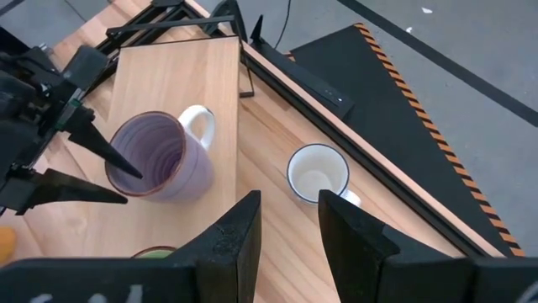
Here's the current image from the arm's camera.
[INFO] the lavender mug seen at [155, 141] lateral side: Left.
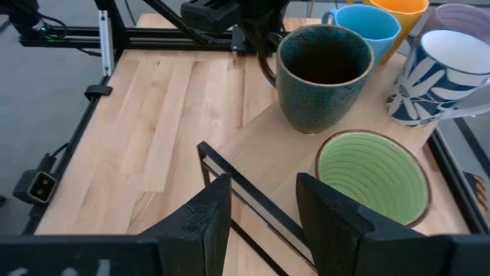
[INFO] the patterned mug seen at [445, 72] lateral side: Right.
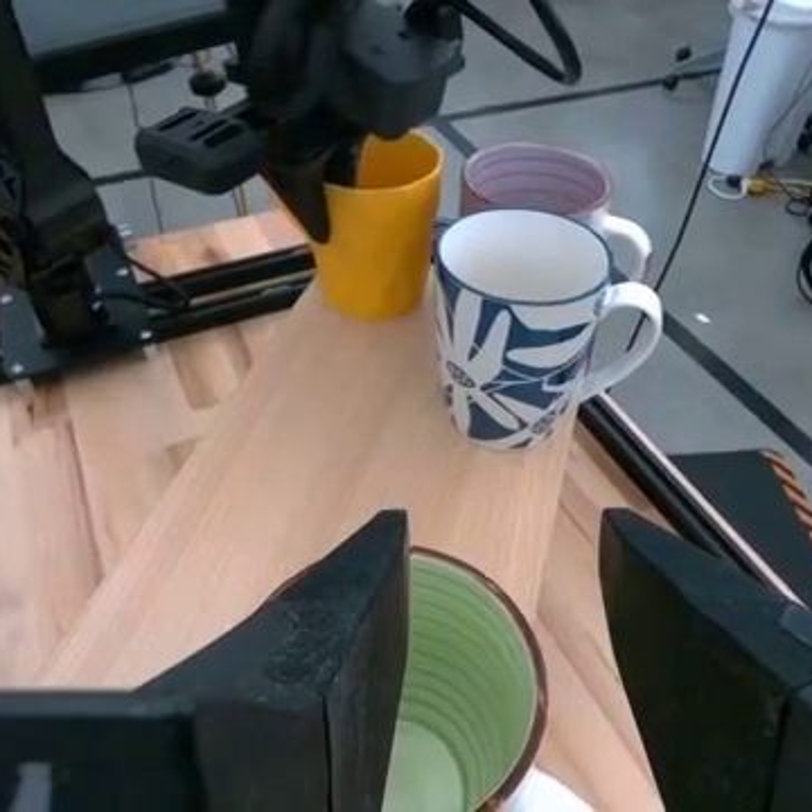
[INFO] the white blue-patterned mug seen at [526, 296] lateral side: Right.
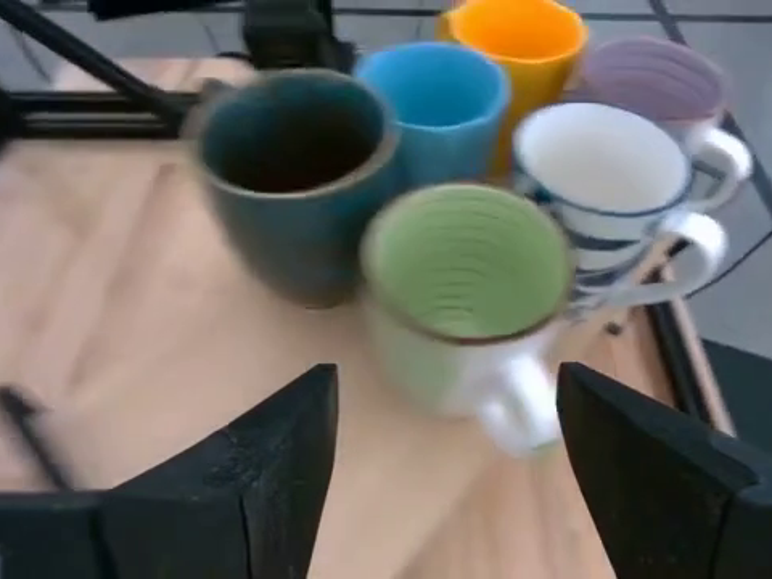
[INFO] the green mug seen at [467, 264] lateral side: Right.
